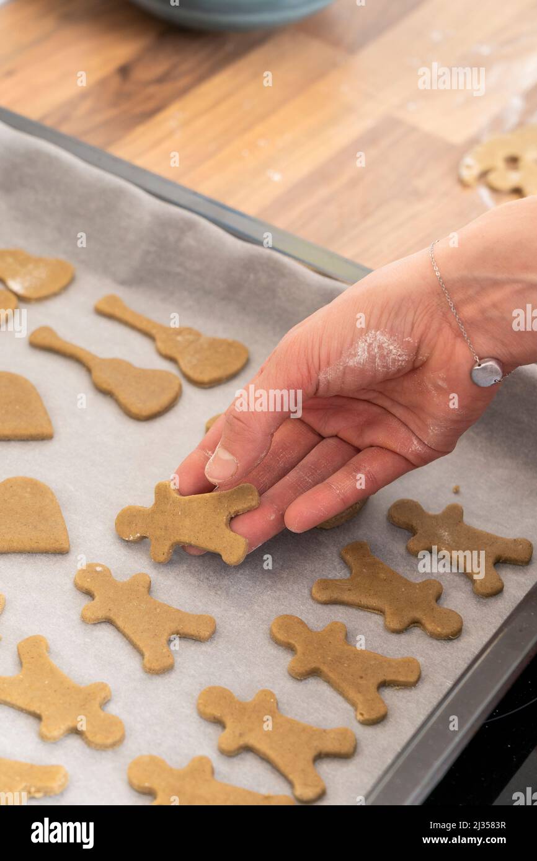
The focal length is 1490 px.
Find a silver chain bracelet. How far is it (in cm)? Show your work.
Location: (481, 367)
Edge pixels: (431, 243), (493, 384)
Size in pixels = sqrt((493 - 431)**2 + (384 - 243)**2) = 154 px
Real size ~ 6.3 cm
Distance = focal length * real size / size in pixels = 1490 * 6.3 / 154 = 61.0 cm
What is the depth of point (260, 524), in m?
0.606
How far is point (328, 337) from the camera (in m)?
0.601
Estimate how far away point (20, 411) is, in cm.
65.6
